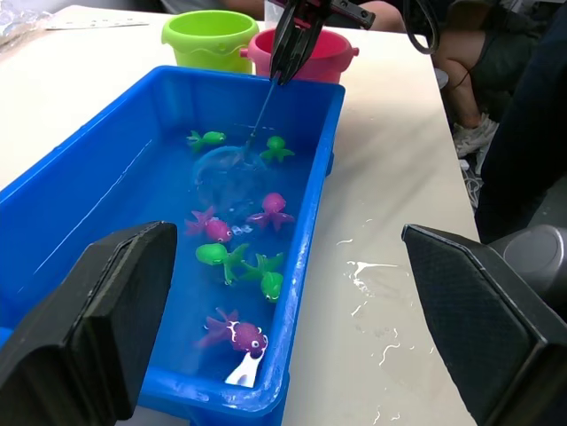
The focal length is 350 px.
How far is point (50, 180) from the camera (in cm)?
23.2
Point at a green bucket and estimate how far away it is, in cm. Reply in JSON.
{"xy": [207, 39], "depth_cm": 37.7}
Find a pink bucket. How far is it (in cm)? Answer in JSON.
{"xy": [331, 67], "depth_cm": 33.7}
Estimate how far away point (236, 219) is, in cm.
27.9
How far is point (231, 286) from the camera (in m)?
0.234
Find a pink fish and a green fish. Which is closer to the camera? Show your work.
Pink fish: pixel (275, 203), depth ≈ 28.2 cm
Green fish: pixel (211, 138), depth ≈ 36.0 cm
Comparison: 28.2 < 36.0
Answer: pink fish
